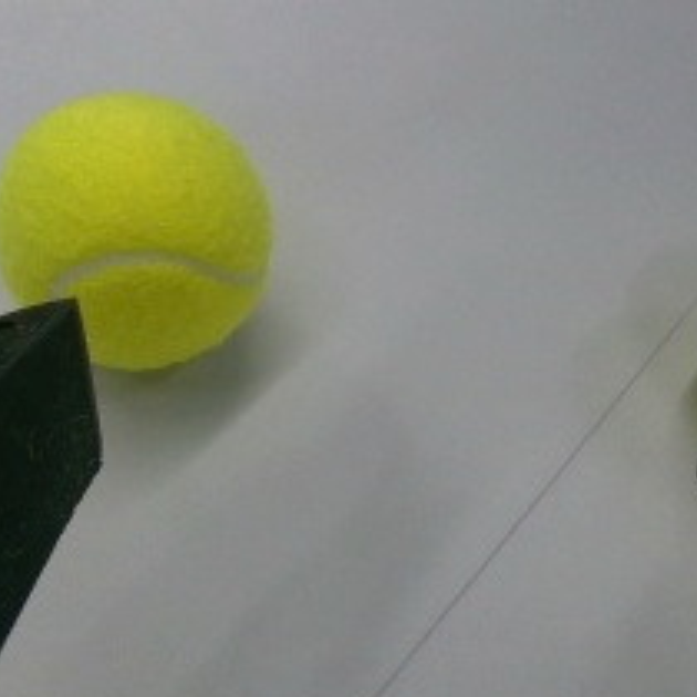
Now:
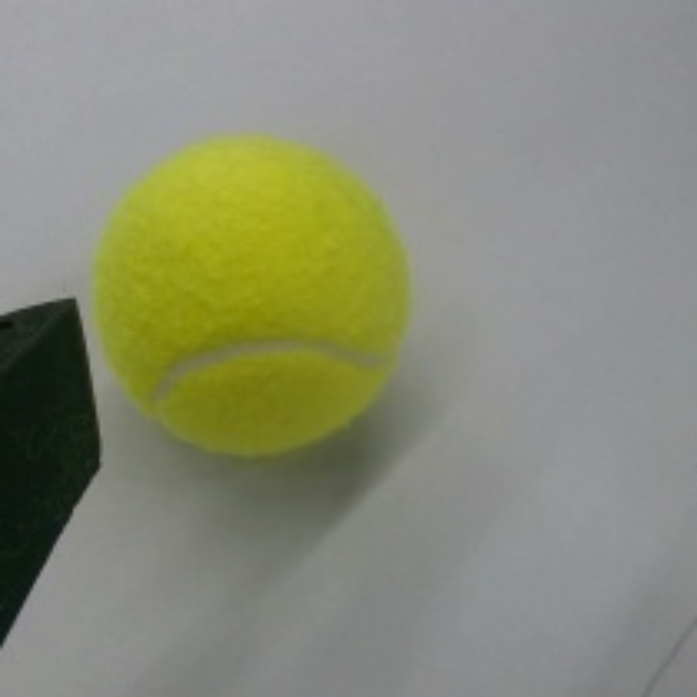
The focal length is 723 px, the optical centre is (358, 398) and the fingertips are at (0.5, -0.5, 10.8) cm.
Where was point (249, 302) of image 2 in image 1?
[116, 219]
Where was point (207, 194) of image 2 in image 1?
[81, 132]
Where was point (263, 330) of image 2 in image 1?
[129, 243]
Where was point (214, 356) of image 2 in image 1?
[88, 267]
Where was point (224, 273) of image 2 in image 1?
[94, 195]
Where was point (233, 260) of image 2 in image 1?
[102, 184]
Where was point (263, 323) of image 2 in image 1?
[129, 237]
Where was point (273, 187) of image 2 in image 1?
[139, 127]
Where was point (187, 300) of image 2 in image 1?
[64, 219]
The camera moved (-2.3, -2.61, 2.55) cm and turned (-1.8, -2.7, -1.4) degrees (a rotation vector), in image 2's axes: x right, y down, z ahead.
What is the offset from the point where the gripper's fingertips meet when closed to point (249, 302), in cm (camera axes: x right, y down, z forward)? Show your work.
Same point in image 1: (116, 219)
Lens distortion: small
Corrected for the turn = (116, 219) rotated by (1.8, 2.7, 1.4) degrees = (156, 192)
Shift in y = 192 - 302 = -110 px
Pixels from centre = 192 - 398 = -206 px
Depth = (focal length * move down - pixels from centre * move ahead) / shift = (723 * (-2.61) - (-206) * 2.55) / (-110) = (-1887.03 - (-525.3)) / (-110) = -1361.73 / (-110) = 12.4 cm
Right of the camera = (x - centre x) * depth / focal length = (249 - 358) * 12.4 / 723 = -1.9 cm
Down from the camera = (y - centre y) * depth / focal length = (302 - 398) * 12.4 / 723 = -1.6 cm
From the fingertips = (right, down, depth) - fingertips = (-1.9, -1.6, 12.4) - (0.5, -0.5, 10.8) = (-2.4, -1.1, 1.6) cm
Would the fingertips close on that exact spot? no
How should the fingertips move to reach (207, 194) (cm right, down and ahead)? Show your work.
Same point in image 1: (81, 132)
Lens distortion: small
Corrected for the turn = (81, 132) rotated by (1.8, 2.7, 1.4) degrees = (123, 104)
Shift in y = 104 - 194 = -90 px
Pixels from centre = 104 - 398 = -294 px
Depth = (focal length * move down - pixels from centre * move ahead) / shift = (723 * (-2.61) - (-294) * 2.55) / (-90) = (-1887.03 - (-749.7)) / (-90) = -1137.33 / (-90) = 12.6 cm
Right of the camera = (x - centre x) * depth / focal length = (207 - 358) * 12.6 / 723 = -2.6 cm
Down from the camera = (y - centre y) * depth / focal length = (194 - 398) * 12.6 / 723 = -3.6 cm
From the fingertips = (right, down, depth) - fingertips = (-2.6, -3.6, 12.6) - (0.5, -0.5, 10.8) = (-3.1, -3.1, 1.8) cm
Would the fingertips close on that exact spot? no
